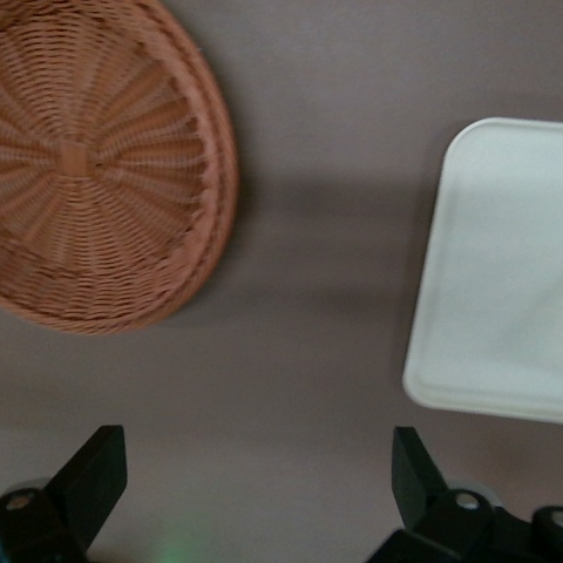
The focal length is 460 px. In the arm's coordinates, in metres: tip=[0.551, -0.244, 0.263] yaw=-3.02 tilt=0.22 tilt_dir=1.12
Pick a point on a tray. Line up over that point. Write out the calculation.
Tray: pixel (504, 270)
Going straight down, the gripper lands at: (315, 246)
Error right in the image: about 0.165 m
Error up in the image: about -0.017 m
Image right, in the arm's axes = (cos(yaw), sin(yaw)) = (cos(-3.02), sin(-3.02)) = (-0.993, -0.121)
Image up, in the arm's axes = (-sin(yaw), cos(yaw)) = (0.121, -0.993)
Move = error right * image right + error up * image up = 0.165 * (-0.993, -0.121) + (-0.017) * (0.121, -0.993) = (-0.166, -0.003) m
Goal = tip + move = (0.551, -0.244) + (-0.166, -0.003) = (0.385, -0.247) m
Length of the move = sqrt((-0.166)^2 + (-0.003)^2) = 0.166 m
Already lined up (within 0.02 m)? 0.166 >= 0.02, so no
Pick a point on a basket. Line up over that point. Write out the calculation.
Basket: pixel (70, 165)
Going straight down, the gripper lands at: (315, 246)
Error right in the image: about -0.212 m
Error up in the image: about 0.071 m
Image right, in the arm's axes = (cos(yaw), sin(yaw)) = (cos(-3.02), sin(-3.02)) = (-0.993, -0.121)
Image up, in the arm's axes = (-sin(yaw), cos(yaw)) = (0.121, -0.993)
Move = error right * image right + error up * image up = -0.212 * (-0.993, -0.121) + 0.071 * (0.121, -0.993) = (0.219, -0.045) m
Goal = tip + move = (0.551, -0.244) + (0.219, -0.045) = (0.770, -0.289) m
Length of the move = sqrt(0.219^2 + (-0.045)^2) = 0.224 m
Already lined up (within 0.02 m)? 0.224 >= 0.02, so no
